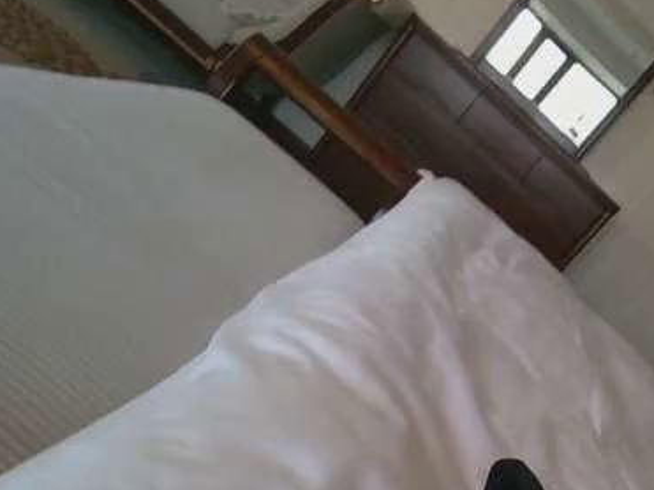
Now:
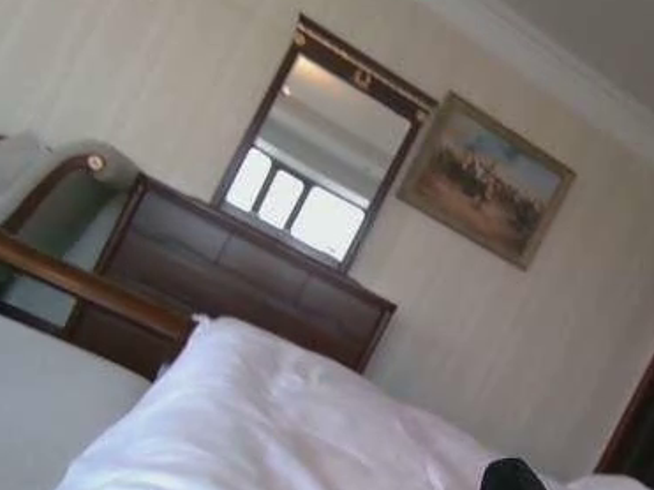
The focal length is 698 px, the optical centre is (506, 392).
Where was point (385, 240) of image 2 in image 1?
[629, 135]
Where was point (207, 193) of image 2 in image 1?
[469, 47]
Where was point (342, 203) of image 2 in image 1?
[598, 86]
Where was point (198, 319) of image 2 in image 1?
[422, 174]
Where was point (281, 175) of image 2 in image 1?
[547, 43]
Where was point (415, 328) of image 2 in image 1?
[630, 236]
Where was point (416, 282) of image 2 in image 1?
[647, 189]
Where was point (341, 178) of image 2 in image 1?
[604, 59]
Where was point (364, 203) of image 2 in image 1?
[619, 91]
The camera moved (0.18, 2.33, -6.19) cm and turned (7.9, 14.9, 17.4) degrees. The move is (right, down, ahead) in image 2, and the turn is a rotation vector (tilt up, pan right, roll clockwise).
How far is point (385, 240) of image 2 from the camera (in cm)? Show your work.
In image 1: (629, 135)
Lens distortion: small
Corrected for the turn = (629, 135) rotated by (-7.9, -14.9, -17.4) degrees = (382, 242)
Shift in x = 382 - 385 = -3 px, too small to triangulate
Depth by eye ≈ 358.0 cm
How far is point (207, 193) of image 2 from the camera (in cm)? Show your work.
In image 1: (469, 47)
Lens distortion: small
Corrected for the turn = (469, 47) rotated by (-7.9, -14.9, -17.4) degrees = (199, 195)
Shift in x = 199 - 207 = -8 px, too small to triangulate
Depth by eye ≈ 327.5 cm
